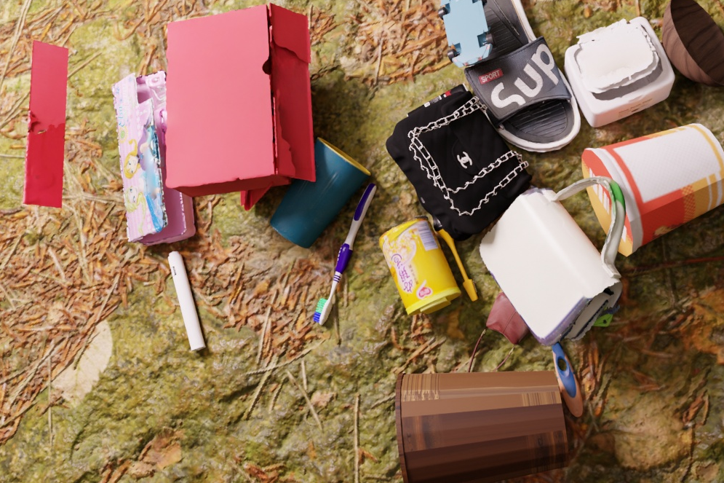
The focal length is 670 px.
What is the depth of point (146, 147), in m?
0.844
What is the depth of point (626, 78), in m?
0.713
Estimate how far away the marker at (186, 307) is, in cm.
85.9
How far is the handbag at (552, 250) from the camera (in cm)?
71.2
